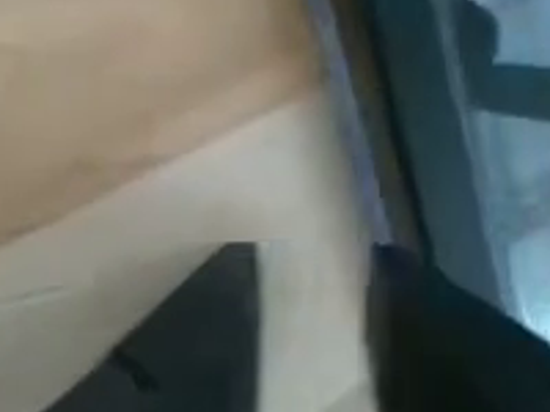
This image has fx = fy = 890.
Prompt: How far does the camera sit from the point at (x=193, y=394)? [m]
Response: 0.069 m from the camera.

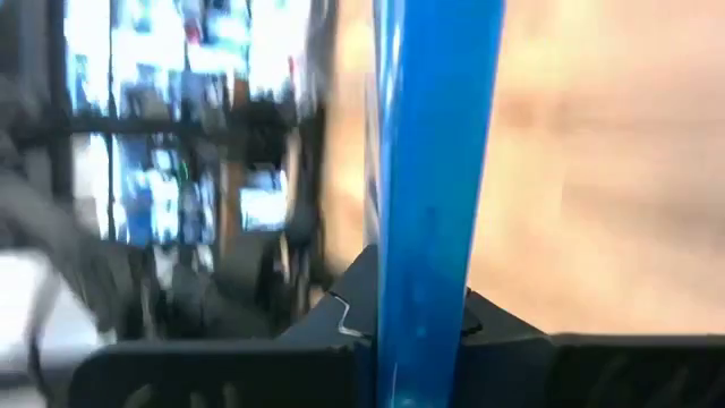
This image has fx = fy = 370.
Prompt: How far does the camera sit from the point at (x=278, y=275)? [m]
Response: 0.315 m from the camera.

